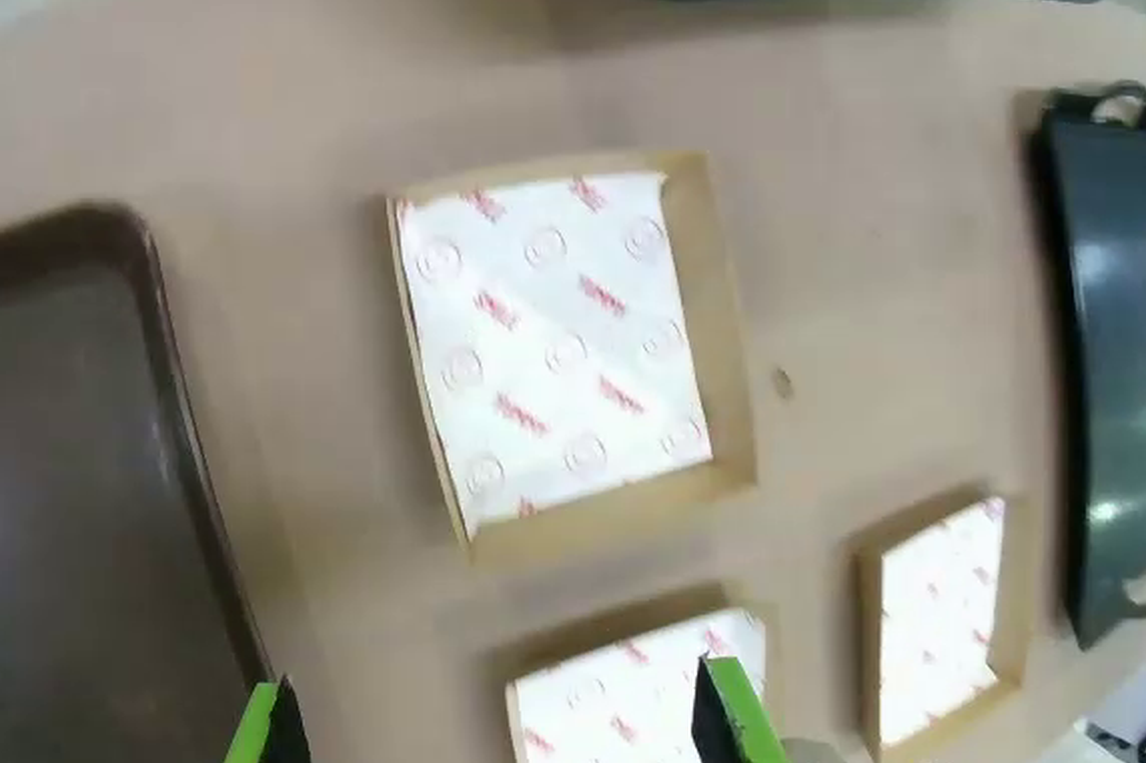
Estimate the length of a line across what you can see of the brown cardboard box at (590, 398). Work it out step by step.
Physical span ≈ 15.9 cm
Edges: (541, 162), (619, 538)
Span in pixels = √((619 − 541)² + (538 − 162)²) = 384 px
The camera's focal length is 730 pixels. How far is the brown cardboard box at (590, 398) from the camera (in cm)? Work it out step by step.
Distance = focal length × physical span / span in pixels = 730 × 15.9 / 384 = 30.2 cm
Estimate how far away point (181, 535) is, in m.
0.272
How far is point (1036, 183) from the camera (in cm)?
36.1
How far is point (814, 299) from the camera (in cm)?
33.3
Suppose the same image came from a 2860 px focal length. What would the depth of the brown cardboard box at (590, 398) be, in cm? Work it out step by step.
Distance = focal length × physical span / span in pixels = 2860 × 15.9 / 384 = 118.4 cm
